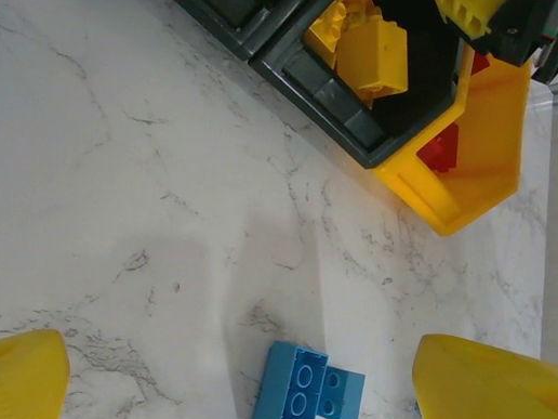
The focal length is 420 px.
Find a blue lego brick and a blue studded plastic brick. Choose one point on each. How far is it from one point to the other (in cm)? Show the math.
Blue lego brick: at (294, 372), depth ≈ 24.8 cm
Blue studded plastic brick: at (342, 389), depth ≈ 26.1 cm
Offset across the image ≈ 3.5 cm
Depth offset = 26.1 - 24.8 = 1.3 cm
Total distance = sqrt(offset across the image^2 + depth offset^2) = sqrt(3.5^2 + 1.3^2) = 3.7 cm
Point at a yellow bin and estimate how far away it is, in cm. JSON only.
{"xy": [489, 107], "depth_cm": 36.9}
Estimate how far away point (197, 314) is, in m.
0.231
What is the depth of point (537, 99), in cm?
63.3
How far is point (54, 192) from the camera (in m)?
0.186
